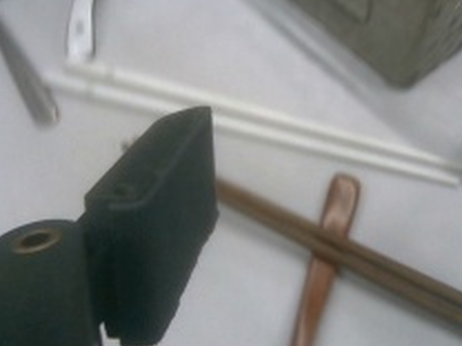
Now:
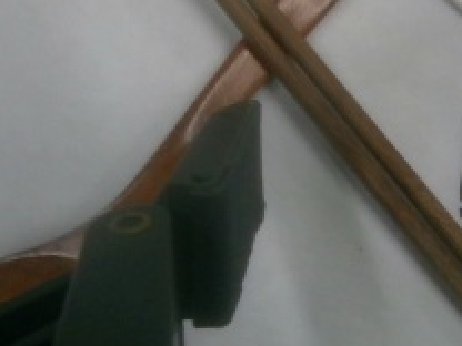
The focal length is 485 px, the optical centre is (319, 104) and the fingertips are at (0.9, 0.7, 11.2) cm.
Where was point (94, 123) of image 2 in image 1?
[247, 345]
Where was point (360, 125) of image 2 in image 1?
[405, 272]
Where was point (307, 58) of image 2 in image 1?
[355, 248]
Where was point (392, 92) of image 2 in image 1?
[415, 246]
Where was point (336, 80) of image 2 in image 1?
[378, 254]
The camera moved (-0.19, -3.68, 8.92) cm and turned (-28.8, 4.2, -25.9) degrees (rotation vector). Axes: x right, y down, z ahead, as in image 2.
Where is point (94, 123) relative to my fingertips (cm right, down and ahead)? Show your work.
Match in image 1: (247, 345)
Lens distortion: small
Without the rotation = (247, 345) rotated by (28.8, -4.2, 25.9) degrees = (180, 35)
Disparity in y = 35 - 123 = -88 px
Pixels from centre = 35 - 104 = -69 px
Depth = (focal length · move down - pixels from centre · move ahead) / disparity = (485 · (-3.68) - (-69) · 8.92) / (-88) = (-1784.8 - (-615.48)) / (-88) = -1169.32 / (-88) = 13.3 cm
Right of the camera = (x - centre x) · depth / focal length = (94 - 319) · 13.3 / 485 = -6.2 cm
Down from the camera = (y - centre y) · depth / focal length = (123 - 104) · 13.3 / 485 = 0.5 cm
From the fingertips = (right, down, depth) - fingertips = (-6.2, 0.5, 13.3) - (0.9, 0.7, 11.2) = (-7.1, -0.2, 2.1) cm
Would the fingertips close on that exact spot? no
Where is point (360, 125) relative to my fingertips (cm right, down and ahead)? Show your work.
Match in image 1: (405, 272)
Lens distortion: small
Without the rotation = (405, 272) rotated by (28.8, -4.2, 25.9) degrees = (342, 40)
Disparity in y = 40 - 125 = -85 px
Pixels from centre = 40 - 104 = -64 px
Depth = (focal length · move down - pixels from centre · move ahead) / disparity = (485 · (-3.68) - (-64) · 8.92) / (-85) = (-1784.8 - (-570.88)) / (-85) = -1213.92 / (-85) = 14.3 cm
Right of the camera = (x - centre x) · depth / focal length = (360 - 319) · 14.3 / 485 = 1.2 cm
Down from the camera = (y - centre y) · depth / focal length = (125 - 104) · 14.3 / 485 = 0.6 cm
From the fingertips = (right, down, depth) - fingertips = (1.2, 0.6, 14.3) - (0.9, 0.7, 11.2) = (0.3, -0.1, 3.1) cm
Would the fingertips close on that exact spot? no
